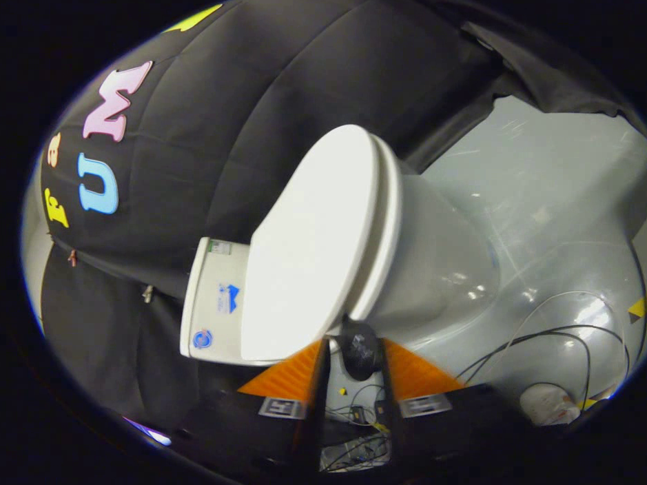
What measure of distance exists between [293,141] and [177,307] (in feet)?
3.979

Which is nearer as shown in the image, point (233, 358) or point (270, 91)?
point (233, 358)

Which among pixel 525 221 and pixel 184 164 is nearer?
pixel 525 221

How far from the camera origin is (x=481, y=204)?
502mm

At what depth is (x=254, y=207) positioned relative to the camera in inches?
31.99

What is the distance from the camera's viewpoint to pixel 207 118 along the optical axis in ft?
1.670

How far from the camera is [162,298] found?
107.2 cm

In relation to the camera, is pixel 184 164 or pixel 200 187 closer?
pixel 184 164

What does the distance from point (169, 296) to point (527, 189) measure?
1714 millimetres

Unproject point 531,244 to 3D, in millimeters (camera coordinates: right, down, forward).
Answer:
(473, 1, 356)

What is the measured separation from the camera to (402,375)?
0.087 meters

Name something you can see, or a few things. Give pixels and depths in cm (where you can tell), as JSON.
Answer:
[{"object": "white bowl", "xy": [439, 275]}, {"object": "seat", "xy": [386, 233]}, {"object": "tank", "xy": [213, 302], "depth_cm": 48.1}, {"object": "lid", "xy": [313, 247]}, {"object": "grey floor", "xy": [548, 198]}]

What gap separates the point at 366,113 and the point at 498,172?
17.31 inches

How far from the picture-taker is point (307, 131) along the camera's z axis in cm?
61.2

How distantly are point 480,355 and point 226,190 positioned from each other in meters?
0.950

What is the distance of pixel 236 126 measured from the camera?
1.825ft

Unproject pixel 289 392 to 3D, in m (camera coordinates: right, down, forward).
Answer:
(-0.018, 0.076, 0.080)

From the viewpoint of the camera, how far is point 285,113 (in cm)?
55.1
